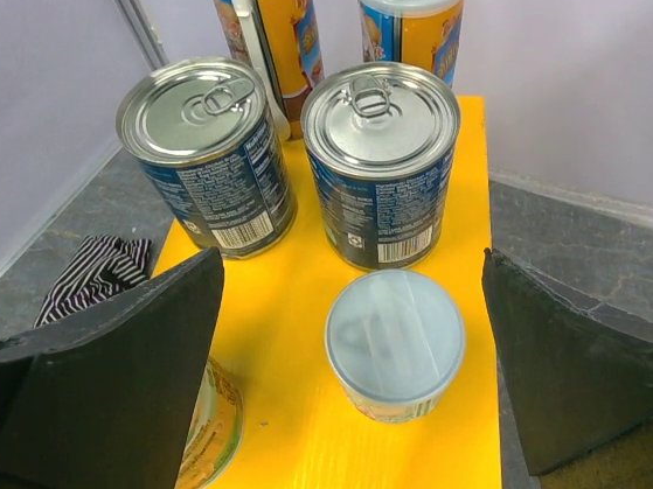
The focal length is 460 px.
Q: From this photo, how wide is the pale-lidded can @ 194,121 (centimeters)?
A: About 7.9 centimeters.
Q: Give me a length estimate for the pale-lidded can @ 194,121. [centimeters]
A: About 13.2 centimeters.
